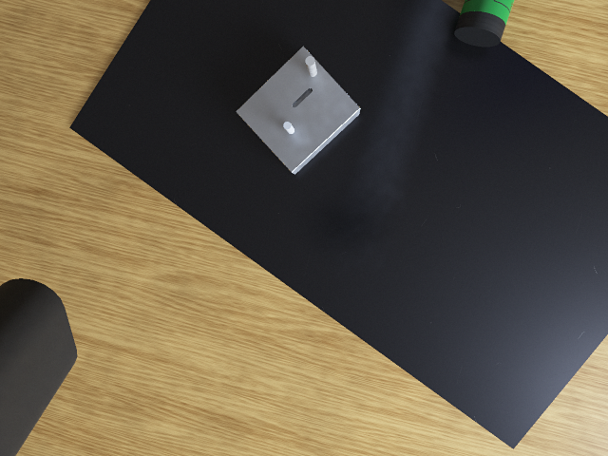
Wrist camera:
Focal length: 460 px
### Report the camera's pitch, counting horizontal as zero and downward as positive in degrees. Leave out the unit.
84

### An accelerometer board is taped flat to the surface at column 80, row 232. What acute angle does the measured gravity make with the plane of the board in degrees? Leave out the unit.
90

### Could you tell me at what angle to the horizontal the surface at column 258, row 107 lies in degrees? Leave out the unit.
0

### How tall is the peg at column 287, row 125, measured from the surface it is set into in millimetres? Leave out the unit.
32

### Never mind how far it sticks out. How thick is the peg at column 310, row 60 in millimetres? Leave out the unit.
9

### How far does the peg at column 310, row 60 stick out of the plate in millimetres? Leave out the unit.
39

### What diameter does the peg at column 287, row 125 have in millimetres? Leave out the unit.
7

